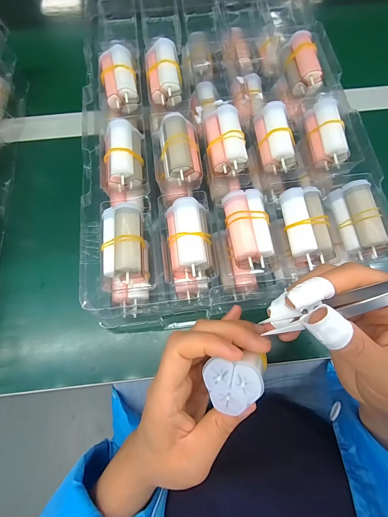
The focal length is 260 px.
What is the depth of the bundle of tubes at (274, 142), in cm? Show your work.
Opposite edges: (271, 101), (285, 172)
True size ≈ 7.2 cm
Apparent size = √((285 - 271)² + (172 - 101)²) = 72 px
Depth = focal length · true size / apparent size = 260 · 7.2 / 72 = 26.0 cm
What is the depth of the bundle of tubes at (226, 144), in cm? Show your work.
Opposite edges: (222, 103), (233, 176)
True size ≈ 7.3 cm
Apparent size = √((233 - 222)² + (176 - 103)²) = 74 px
Depth = focal length · true size / apparent size = 260 · 7.3 / 74 = 25.6 cm
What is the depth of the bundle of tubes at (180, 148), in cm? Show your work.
Opposite edges: (171, 112), (184, 182)
True size ≈ 7.1 cm
Apparent size = √((184 - 171)² + (182 - 112)²) = 71 px
Depth = focal length · true size / apparent size = 260 · 7.1 / 71 = 26.0 cm
